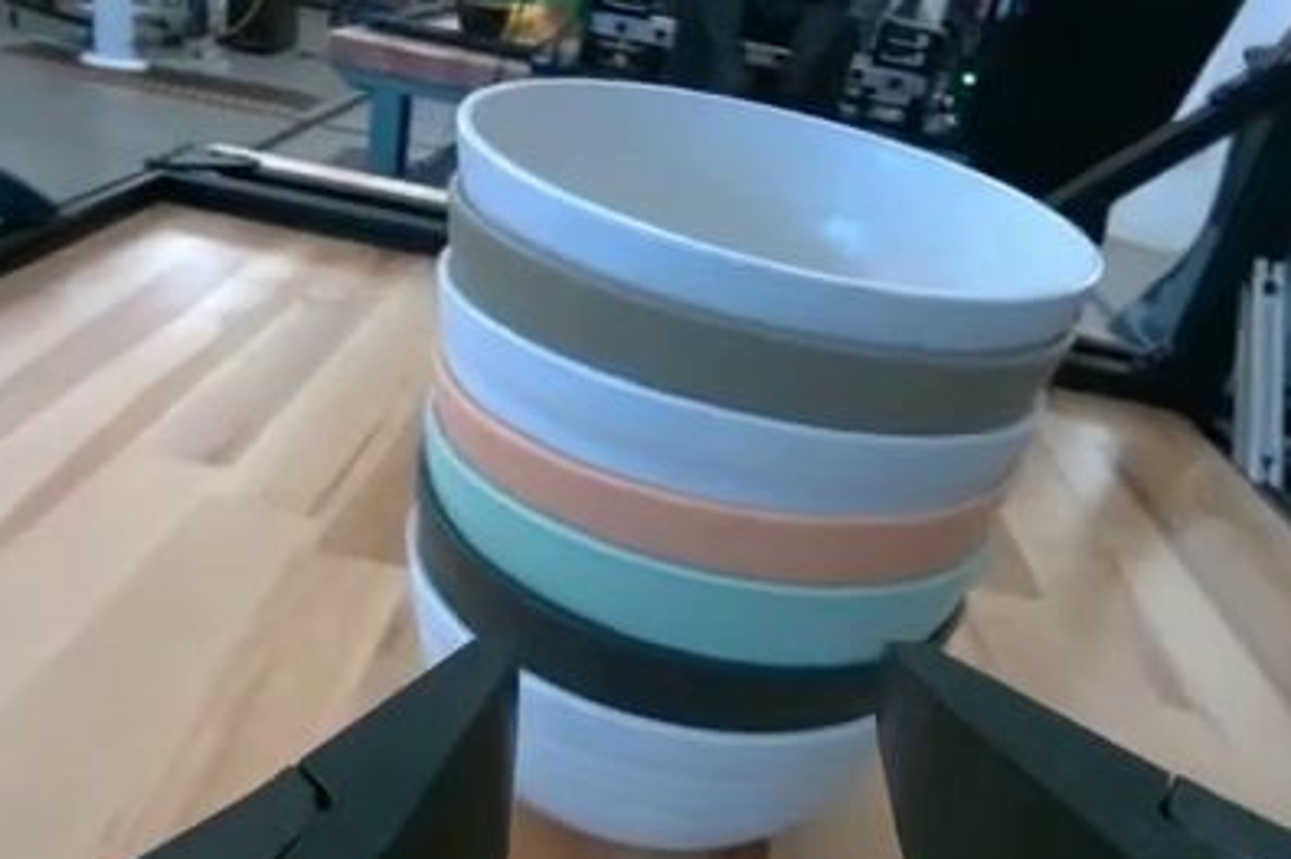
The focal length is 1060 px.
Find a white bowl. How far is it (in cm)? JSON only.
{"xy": [714, 452], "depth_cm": 19.1}
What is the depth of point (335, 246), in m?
0.721
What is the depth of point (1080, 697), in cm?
41.0
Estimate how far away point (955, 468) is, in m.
0.202
